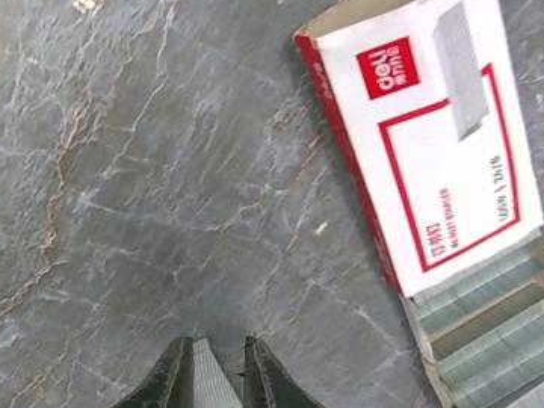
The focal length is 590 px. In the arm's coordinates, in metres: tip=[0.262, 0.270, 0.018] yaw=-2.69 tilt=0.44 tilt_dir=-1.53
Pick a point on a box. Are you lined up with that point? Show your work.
Box: at (407, 59)
Going straight down, the gripper lands at: (211, 337)
Offset right in the image ≈ 0.034 m
Offset up in the image ≈ 0.070 m
Image right, in the arm's axes = (cos(yaw), sin(yaw)) = (cos(-2.69), sin(-2.69)) = (-0.900, -0.436)
Image up, in the arm's axes = (-sin(yaw), cos(yaw)) = (0.436, -0.900)
Move = offset right · image right + offset up · image up = 0.034 · (-0.900, -0.436) + 0.070 · (0.436, -0.900) = (0.000, -0.078) m
New position = tip + move = (0.262, 0.270) + (0.000, -0.078) = (0.262, 0.192) m
Distance to move = √(0.000² + (-0.078)²) = 0.078 m
Lined up (within 0.02 m)? 0.078 ≥ 0.02, so no
